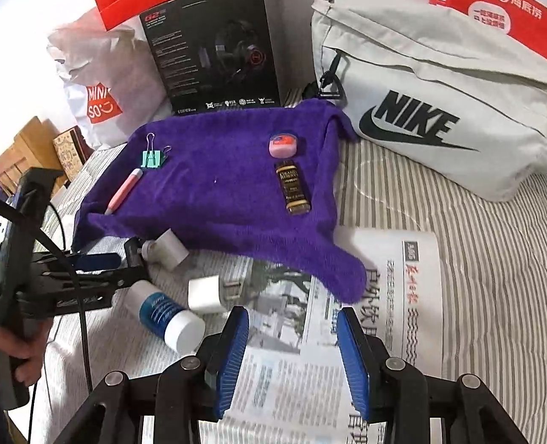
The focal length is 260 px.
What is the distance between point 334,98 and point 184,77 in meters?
0.269

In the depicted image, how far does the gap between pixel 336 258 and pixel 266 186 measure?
132mm

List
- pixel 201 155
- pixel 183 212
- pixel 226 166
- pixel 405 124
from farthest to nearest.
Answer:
pixel 201 155 → pixel 226 166 → pixel 183 212 → pixel 405 124

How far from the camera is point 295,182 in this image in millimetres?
275

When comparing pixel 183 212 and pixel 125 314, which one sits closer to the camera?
pixel 125 314

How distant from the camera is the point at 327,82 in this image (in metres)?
0.278

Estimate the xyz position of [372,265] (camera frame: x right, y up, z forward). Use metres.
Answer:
(0.086, -0.037, 0.213)

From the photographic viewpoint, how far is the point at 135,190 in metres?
0.343

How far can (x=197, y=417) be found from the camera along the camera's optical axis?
5.7 centimetres

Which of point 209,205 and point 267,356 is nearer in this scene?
point 267,356

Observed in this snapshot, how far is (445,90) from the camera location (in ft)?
0.652

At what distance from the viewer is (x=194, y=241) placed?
24.8 cm

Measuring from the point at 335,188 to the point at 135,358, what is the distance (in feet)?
0.895

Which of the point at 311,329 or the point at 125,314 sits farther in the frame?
the point at 125,314

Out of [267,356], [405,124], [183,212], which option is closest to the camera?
[267,356]

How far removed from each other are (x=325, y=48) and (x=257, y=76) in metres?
0.141

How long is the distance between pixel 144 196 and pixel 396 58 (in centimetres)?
35.7

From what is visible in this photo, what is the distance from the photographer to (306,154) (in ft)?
1.036

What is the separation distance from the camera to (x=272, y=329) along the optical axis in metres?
0.199

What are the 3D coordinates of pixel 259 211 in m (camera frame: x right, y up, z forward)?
(-0.015, 0.011, 0.271)

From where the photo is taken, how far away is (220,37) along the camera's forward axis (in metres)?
0.321

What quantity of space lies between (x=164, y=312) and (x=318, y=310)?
126 mm

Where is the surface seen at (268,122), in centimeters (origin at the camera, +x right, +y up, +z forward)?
(-0.9, 14.0, 34.7)
